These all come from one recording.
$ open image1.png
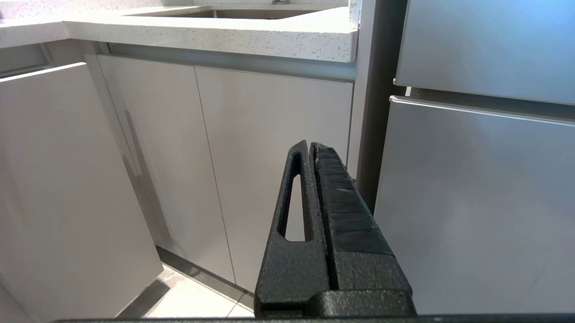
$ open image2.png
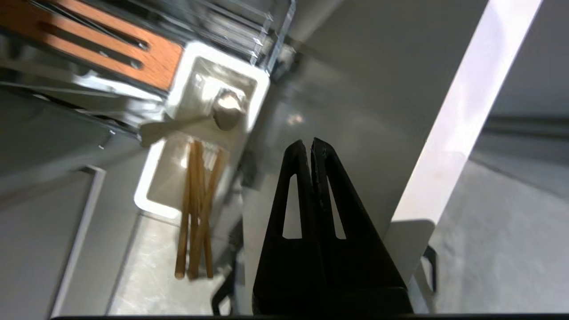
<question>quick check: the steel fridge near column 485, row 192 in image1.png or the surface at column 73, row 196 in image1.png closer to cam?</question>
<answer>steel fridge near column 485, row 192 in image1.png</answer>
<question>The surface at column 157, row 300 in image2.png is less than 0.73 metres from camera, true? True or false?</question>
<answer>false</answer>
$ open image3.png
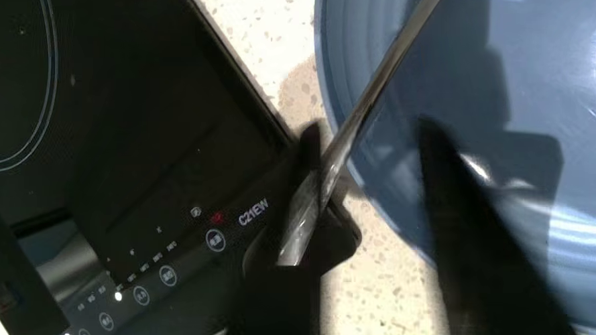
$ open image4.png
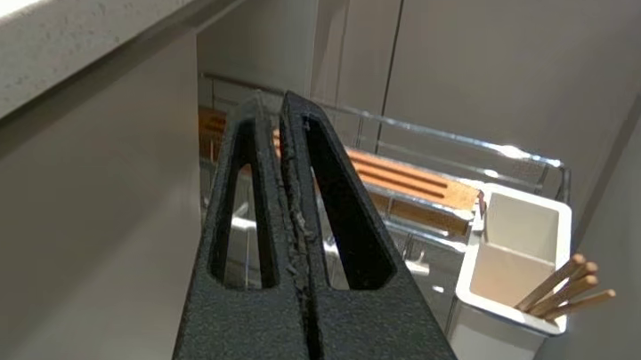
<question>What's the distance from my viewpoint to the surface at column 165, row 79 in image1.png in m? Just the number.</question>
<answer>0.615</answer>
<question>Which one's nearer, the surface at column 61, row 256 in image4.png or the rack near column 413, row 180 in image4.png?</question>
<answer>surface at column 61, row 256 in image4.png</answer>
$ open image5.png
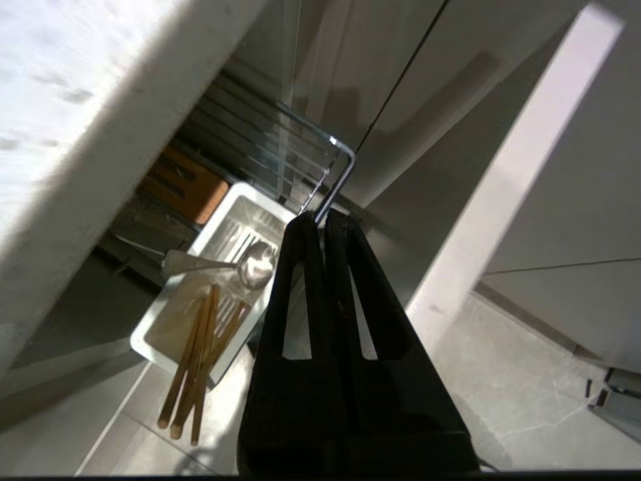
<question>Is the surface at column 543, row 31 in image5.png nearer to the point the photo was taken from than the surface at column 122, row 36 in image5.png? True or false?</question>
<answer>false</answer>
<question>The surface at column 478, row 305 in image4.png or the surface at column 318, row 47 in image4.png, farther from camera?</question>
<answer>surface at column 318, row 47 in image4.png</answer>
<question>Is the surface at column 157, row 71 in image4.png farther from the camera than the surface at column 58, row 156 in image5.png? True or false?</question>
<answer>true</answer>
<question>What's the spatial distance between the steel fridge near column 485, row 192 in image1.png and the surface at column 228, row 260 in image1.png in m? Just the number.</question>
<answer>0.722</answer>
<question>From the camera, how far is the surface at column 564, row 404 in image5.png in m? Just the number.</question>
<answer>0.941</answer>
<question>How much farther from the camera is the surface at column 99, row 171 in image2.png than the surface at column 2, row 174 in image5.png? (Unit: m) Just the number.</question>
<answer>0.336</answer>
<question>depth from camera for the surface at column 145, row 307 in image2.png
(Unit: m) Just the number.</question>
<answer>0.906</answer>
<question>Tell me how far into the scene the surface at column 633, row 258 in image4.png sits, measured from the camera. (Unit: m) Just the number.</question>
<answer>0.535</answer>
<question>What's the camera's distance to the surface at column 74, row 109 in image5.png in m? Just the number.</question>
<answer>0.116</answer>
